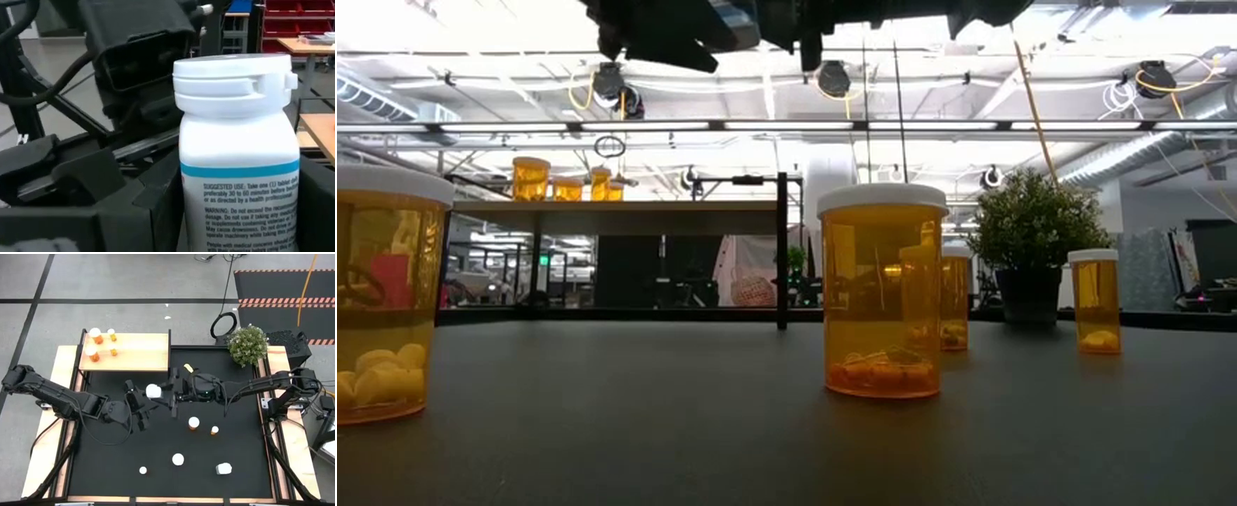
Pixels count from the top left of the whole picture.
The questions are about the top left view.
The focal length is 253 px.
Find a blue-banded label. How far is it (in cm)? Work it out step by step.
Position in the image: (239, 165)
Opposite edges: (185, 205), (296, 205)
Span in the image = 296 - 185 = 111 px
True span ≈ 3.4 cm
Distance from the camera = focal length * true span / span in the image = 253 * 3.4 / 111 = 7.7 cm
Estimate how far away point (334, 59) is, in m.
4.162
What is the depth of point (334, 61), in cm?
419.0
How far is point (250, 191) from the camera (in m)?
0.073
